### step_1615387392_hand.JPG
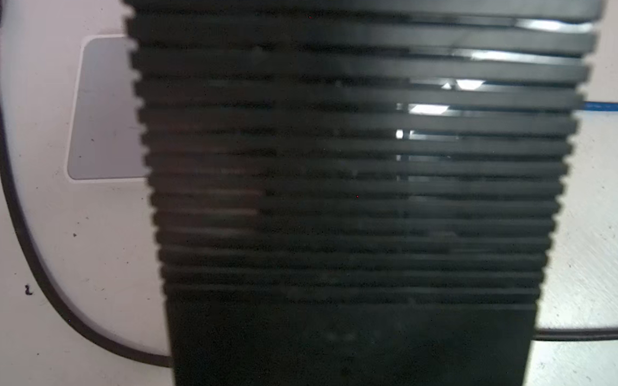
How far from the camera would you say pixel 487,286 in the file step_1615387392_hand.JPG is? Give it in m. 0.061
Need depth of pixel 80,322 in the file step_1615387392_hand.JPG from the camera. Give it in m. 0.261
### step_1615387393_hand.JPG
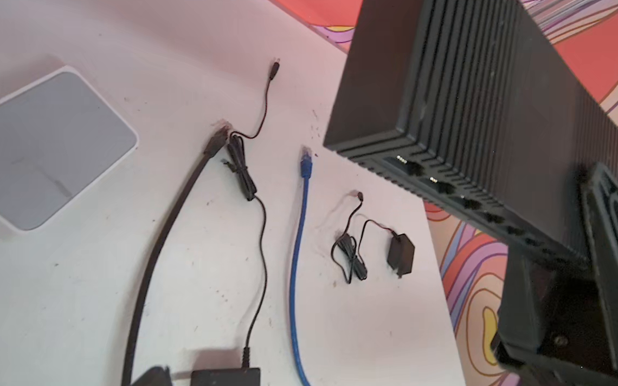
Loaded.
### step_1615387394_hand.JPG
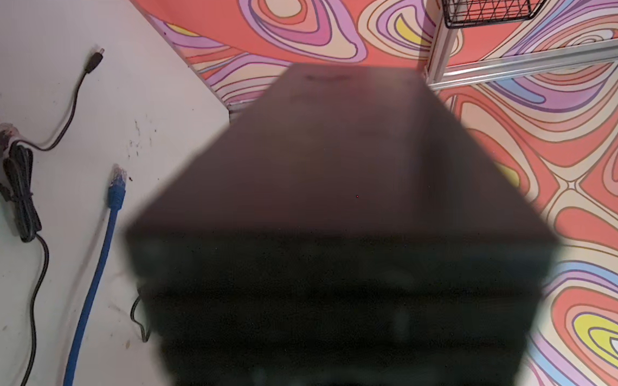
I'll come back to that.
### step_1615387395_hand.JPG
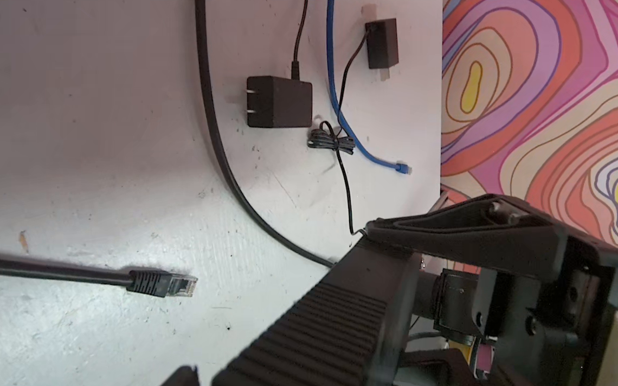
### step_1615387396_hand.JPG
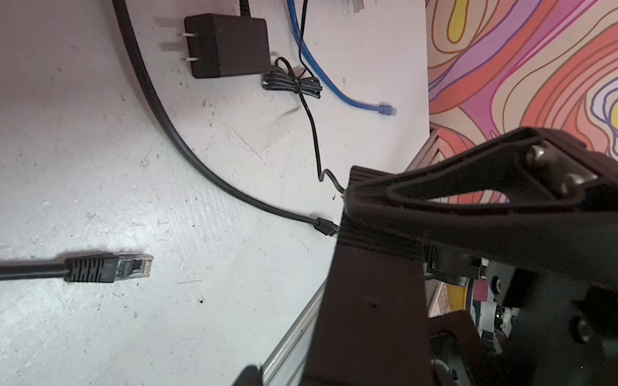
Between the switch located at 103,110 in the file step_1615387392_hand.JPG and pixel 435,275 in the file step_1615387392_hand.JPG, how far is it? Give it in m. 0.271
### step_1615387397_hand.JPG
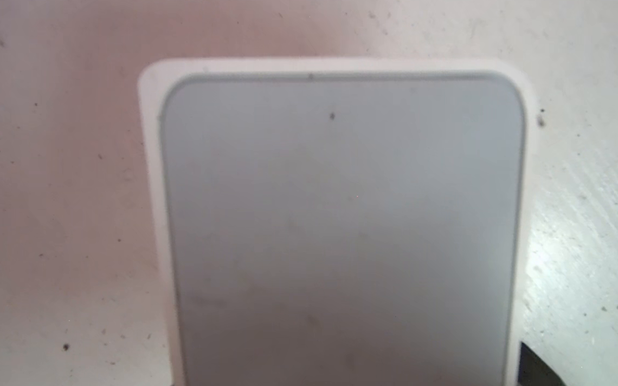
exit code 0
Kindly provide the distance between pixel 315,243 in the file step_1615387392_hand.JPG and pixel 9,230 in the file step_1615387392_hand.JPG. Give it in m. 0.308
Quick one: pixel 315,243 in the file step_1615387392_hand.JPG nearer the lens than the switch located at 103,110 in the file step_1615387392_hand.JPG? yes
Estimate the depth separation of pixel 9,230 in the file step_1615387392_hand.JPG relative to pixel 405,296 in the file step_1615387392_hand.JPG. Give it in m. 0.221
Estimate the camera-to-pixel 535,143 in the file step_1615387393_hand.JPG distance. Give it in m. 0.116
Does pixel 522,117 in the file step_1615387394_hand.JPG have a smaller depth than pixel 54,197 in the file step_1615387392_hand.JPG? no
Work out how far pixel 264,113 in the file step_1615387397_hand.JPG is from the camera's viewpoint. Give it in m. 0.066
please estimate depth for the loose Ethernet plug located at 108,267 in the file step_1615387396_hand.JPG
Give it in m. 0.204
